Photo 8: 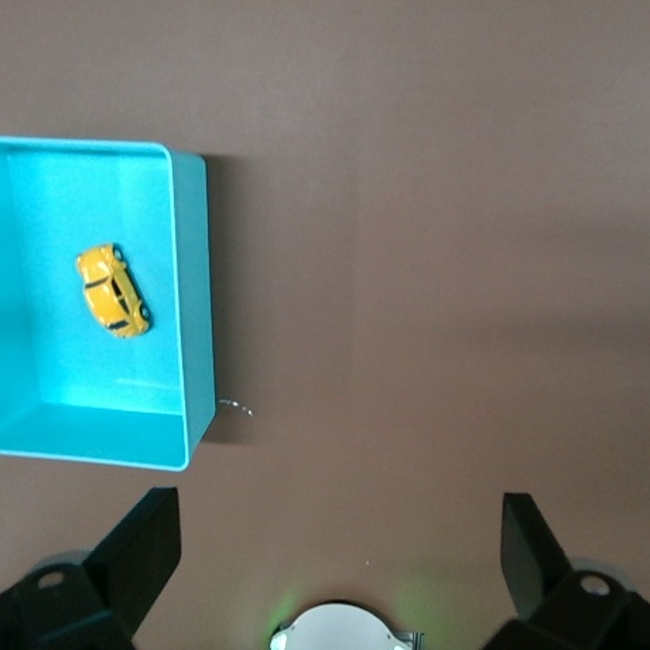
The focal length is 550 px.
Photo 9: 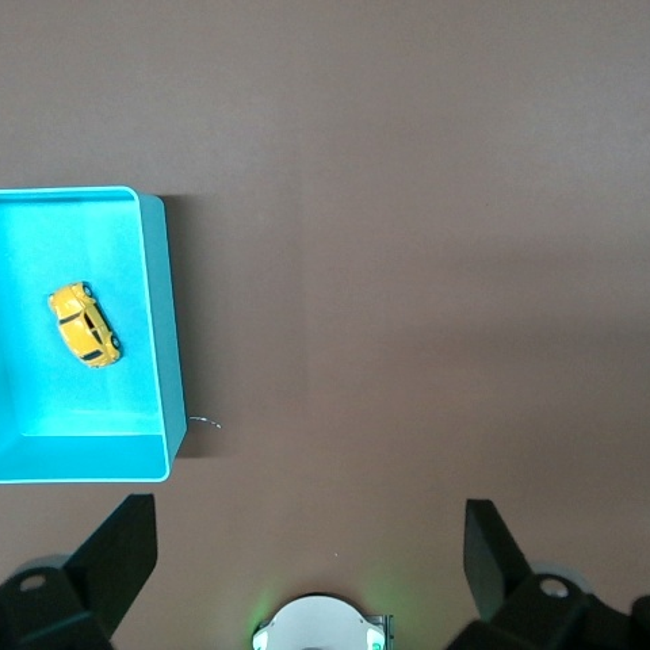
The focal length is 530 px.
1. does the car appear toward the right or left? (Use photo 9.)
left
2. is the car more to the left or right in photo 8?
left
